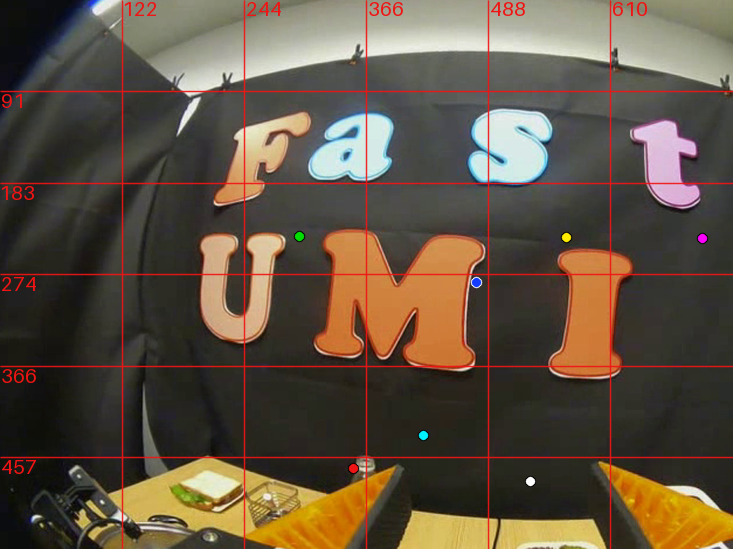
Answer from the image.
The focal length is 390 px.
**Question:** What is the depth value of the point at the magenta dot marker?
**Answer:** 53.1 centimetres, roughly.

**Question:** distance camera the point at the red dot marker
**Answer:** It's about 70.5 centimetres away.

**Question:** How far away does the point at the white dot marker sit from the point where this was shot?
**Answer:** It's roughly 57.3 centimetres from the lens.

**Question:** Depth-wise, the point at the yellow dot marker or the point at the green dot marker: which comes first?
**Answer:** That's the point at the yellow dot marker.

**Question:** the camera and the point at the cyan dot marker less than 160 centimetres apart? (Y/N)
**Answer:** Y

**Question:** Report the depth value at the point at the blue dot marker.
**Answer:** Estimated at 66.4 centimetres.

